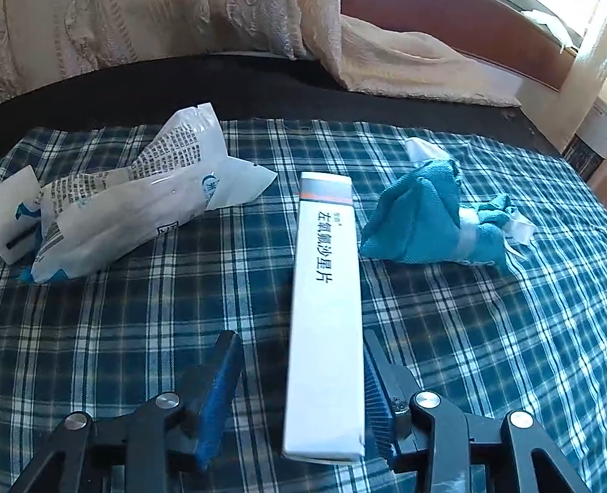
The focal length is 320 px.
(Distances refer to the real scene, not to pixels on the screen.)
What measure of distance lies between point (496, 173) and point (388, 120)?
4.65 inches

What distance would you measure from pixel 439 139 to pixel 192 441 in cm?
31.6

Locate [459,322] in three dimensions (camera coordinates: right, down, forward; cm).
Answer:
(8.9, 4.3, 16.6)

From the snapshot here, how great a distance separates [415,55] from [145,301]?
37.3 centimetres

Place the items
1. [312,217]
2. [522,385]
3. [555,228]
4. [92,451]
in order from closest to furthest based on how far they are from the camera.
1. [92,451]
2. [312,217]
3. [522,385]
4. [555,228]

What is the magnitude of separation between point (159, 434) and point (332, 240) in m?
0.08

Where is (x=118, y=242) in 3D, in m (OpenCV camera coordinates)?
(-0.088, -0.002, 0.137)

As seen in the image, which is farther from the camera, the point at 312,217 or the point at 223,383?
the point at 312,217

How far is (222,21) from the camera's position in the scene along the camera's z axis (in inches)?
9.41

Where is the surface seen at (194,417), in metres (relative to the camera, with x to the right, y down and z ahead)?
(-0.027, 0.042, 0.069)

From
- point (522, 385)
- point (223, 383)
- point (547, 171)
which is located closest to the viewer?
point (223, 383)

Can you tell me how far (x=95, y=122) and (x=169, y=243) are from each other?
16.1cm

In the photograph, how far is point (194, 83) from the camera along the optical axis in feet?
0.90

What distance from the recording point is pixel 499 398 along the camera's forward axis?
0.14 m

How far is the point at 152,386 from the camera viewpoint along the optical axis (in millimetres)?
121

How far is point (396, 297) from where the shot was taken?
0.17m

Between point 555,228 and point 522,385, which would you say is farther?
point 555,228

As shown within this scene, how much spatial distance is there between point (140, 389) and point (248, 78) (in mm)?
290

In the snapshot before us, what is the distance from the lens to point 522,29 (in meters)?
0.36

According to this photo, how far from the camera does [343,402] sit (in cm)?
7.1

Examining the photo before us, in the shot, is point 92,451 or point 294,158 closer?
point 92,451

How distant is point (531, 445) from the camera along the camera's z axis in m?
0.05

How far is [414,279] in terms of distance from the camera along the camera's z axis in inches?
7.06
